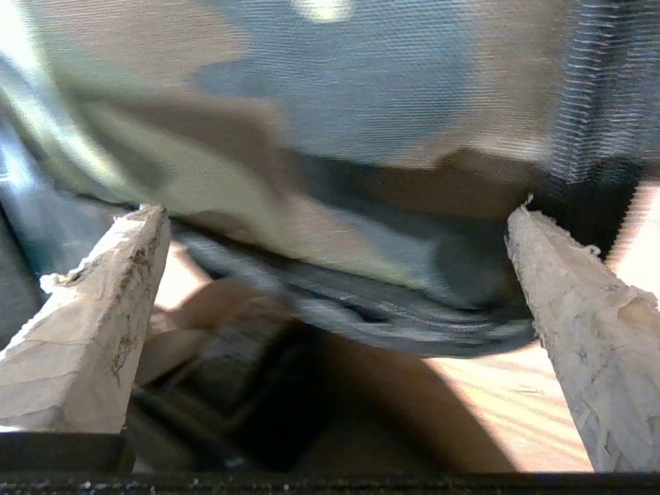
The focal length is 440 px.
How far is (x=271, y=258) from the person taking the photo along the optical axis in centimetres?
19.4

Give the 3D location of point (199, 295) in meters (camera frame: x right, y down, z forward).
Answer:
(-0.170, 0.062, 0.562)

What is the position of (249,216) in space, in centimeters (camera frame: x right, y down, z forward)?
(-3.4, -1.3, 18.7)

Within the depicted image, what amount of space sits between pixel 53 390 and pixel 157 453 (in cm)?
30.9

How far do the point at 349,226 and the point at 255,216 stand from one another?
0.05 metres

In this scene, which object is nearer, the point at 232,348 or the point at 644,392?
the point at 644,392

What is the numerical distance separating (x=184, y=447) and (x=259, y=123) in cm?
27.5

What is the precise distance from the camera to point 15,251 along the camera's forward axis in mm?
647

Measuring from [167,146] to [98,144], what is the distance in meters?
0.06

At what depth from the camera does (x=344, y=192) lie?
0.16m

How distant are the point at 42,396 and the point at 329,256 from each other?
119 mm

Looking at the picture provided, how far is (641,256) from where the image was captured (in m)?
0.29

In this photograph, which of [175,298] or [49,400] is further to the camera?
[175,298]

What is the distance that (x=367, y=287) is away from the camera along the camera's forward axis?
0.17 m

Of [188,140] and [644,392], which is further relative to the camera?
[188,140]

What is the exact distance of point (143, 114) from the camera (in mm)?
187

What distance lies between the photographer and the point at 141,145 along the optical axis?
200 mm

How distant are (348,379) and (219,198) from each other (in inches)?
12.65

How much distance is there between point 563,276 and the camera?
0.10 meters

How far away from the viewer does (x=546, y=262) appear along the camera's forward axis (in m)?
0.10

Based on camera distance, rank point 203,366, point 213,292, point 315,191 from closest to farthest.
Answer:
point 315,191 < point 203,366 < point 213,292

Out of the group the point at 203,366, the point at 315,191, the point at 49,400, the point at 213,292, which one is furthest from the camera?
the point at 213,292

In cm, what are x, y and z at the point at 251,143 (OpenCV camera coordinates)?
(-3.0, -4.0, 16.7)
